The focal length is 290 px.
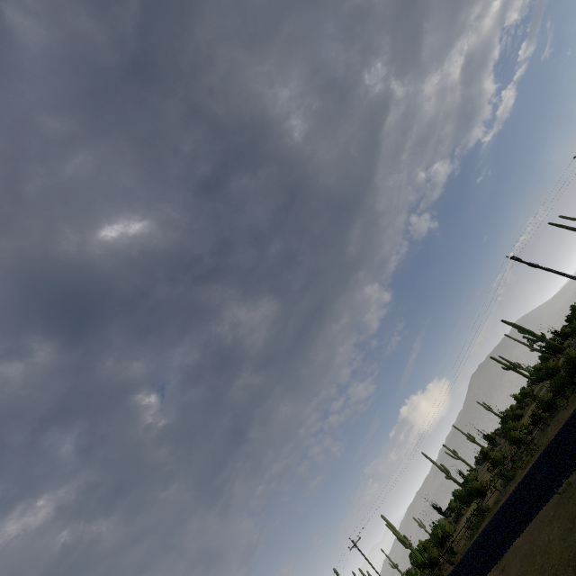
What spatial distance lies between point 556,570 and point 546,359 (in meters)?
60.3

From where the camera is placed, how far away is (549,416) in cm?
2470

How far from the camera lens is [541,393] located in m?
39.2

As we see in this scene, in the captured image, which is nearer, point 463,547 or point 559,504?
point 559,504

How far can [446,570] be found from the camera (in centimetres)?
2777

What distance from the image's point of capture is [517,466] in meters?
24.6

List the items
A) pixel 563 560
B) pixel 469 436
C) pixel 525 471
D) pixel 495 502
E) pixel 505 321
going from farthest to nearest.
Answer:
1. pixel 469 436
2. pixel 505 321
3. pixel 495 502
4. pixel 525 471
5. pixel 563 560

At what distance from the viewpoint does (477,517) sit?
28.6m

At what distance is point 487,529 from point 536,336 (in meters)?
33.4

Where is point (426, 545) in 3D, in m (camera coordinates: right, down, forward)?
(24.30, 45.35, 50.66)

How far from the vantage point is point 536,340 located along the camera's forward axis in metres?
43.7

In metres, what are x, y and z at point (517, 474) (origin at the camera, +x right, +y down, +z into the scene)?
(18.76, 15.24, 23.50)

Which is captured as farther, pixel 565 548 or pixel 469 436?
pixel 469 436

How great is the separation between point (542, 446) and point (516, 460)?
18.6ft

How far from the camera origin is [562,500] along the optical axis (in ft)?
41.9

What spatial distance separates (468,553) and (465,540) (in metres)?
4.66

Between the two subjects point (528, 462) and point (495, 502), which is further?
point (495, 502)

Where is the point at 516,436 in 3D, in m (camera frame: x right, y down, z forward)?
(24.16, 15.77, 30.50)

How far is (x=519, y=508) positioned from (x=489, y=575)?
13.8ft

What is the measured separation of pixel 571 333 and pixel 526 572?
43.5 meters

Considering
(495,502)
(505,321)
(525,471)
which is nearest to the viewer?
(525,471)

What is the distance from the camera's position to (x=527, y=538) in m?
13.8

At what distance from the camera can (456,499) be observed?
183 feet
